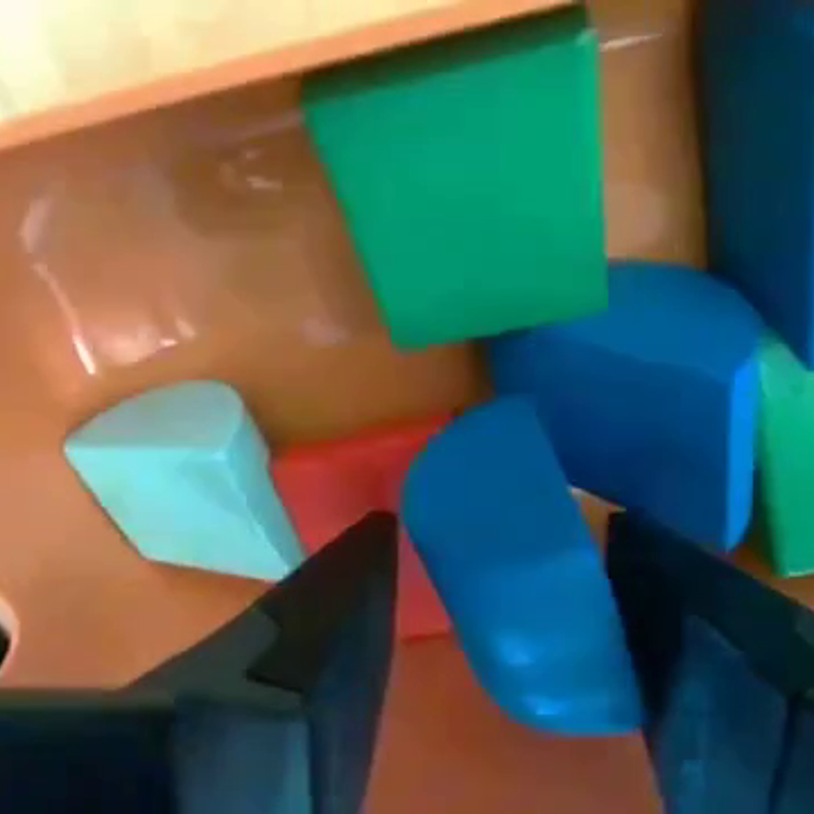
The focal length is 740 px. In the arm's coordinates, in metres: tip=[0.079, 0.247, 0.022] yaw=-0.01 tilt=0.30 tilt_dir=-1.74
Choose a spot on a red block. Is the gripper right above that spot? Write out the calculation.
Red block: pixel (340, 478)
Where the gripper would land: (501, 535)
Offset right in the image ~ -0.026 m
Offset up in the image ~ -0.003 m
Image right, in the arm's axes = (cos(yaw), sin(yaw)) = (cos(-0.01), sin(-0.01)) = (1.000, -0.010)
Image up, in the arm's axes = (-sin(yaw), cos(yaw)) = (0.010, 1.000)
Move = offset right * image right + offset up * image up = -0.026 * (1.000, -0.010) + (-0.003) * (0.010, 1.000) = (-0.026, -0.003) m
Goal = tip + move = (0.079, 0.247) + (-0.026, -0.003) = (0.053, 0.244) m
Distance to move = sqrt((-0.026)**2 + (-0.003)**2) = 0.026 m
Lined up (within 0.02 m)? 0.026 >= 0.02, so no
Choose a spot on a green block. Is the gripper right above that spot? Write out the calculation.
Green block: pixel (455, 120)
Where the gripper would land: (501, 535)
Offset right in the image ~ -0.008 m
Offset up in the image ~ 0.059 m
Image right, in the arm's axes = (cos(yaw), sin(yaw)) = (cos(-0.01), sin(-0.01)) = (1.000, -0.010)
Image up, in the arm's axes = (-sin(yaw), cos(yaw)) = (0.010, 1.000)
Move = offset right * image right + offset up * image up = -0.008 * (1.000, -0.010) + 0.059 * (0.010, 1.000) = (-0.007, 0.059) m
Goal = tip + move = (0.079, 0.247) + (-0.007, 0.059) = (0.072, 0.306) m
Distance to move = sqrt((-0.007)**2 + 0.059**2) = 0.059 m
Lined up (within 0.02 m)? 0.059 >= 0.02, so no
